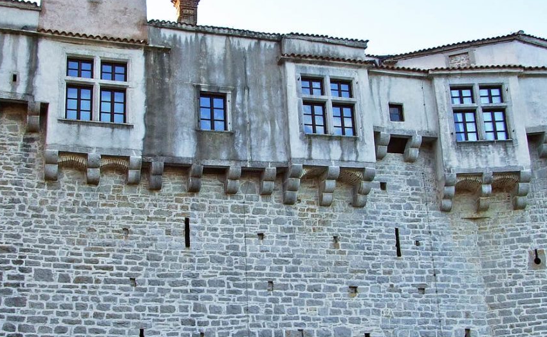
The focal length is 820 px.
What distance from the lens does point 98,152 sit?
56.4ft

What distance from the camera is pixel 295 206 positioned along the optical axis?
18.8 metres

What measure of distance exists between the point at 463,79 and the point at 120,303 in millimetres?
9895

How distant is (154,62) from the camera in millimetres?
18491

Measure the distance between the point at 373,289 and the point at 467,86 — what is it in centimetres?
565

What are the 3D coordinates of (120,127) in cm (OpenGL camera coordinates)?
(-332, 89, -1754)

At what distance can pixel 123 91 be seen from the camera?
18.0 metres

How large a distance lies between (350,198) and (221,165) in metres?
3.25

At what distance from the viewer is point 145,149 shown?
57.8 ft

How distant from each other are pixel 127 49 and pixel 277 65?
3624mm

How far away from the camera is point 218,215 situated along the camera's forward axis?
18138 millimetres

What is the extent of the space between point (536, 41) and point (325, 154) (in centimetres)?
759

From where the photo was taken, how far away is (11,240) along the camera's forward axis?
16.4 meters

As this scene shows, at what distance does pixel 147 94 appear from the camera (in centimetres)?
1806

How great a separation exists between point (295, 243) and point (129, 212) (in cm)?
377

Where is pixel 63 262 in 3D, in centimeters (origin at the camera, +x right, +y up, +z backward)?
(-430, -193, -1660)

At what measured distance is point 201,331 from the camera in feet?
55.7

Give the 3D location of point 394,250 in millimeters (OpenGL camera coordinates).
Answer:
(2775, -1873, -19024)

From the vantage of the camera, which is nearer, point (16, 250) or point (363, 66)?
point (16, 250)

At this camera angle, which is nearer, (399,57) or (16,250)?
(16,250)
